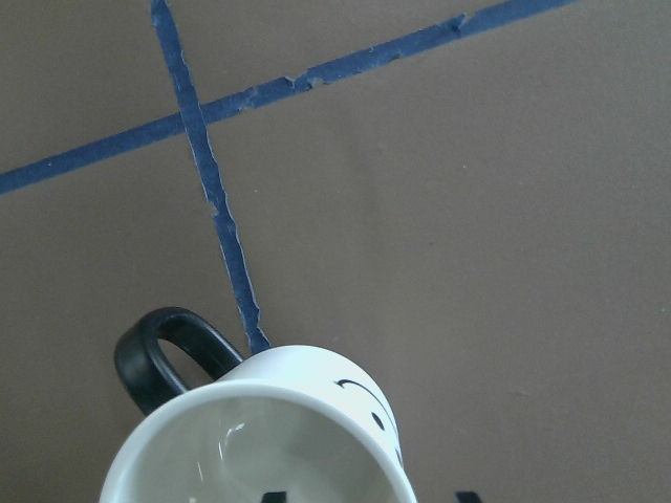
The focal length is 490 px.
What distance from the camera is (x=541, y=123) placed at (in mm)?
218

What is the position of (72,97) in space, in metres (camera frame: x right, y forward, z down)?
(-0.128, 0.237, -0.076)

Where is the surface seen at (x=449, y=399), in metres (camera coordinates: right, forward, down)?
(0.051, 0.222, 0.066)

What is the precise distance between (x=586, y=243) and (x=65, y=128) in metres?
0.251

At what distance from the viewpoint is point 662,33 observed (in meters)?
0.213

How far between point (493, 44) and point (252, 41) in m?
0.111

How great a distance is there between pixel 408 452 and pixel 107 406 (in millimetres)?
145

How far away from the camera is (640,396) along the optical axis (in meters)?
0.215

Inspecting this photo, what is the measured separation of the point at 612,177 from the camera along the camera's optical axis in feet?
0.707

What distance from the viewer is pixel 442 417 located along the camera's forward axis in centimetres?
22.2

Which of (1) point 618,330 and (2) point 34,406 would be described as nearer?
(1) point 618,330

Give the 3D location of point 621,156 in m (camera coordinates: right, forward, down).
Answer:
(0.126, 0.215, -0.043)

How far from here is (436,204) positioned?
222 millimetres

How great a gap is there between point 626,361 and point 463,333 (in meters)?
0.072

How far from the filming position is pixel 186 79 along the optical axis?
232 millimetres

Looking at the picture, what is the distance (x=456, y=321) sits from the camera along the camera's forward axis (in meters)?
0.221

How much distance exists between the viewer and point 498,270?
0.220 meters

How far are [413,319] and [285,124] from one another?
108mm

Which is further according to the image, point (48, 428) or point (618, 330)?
point (48, 428)

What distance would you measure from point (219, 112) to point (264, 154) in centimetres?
3.0
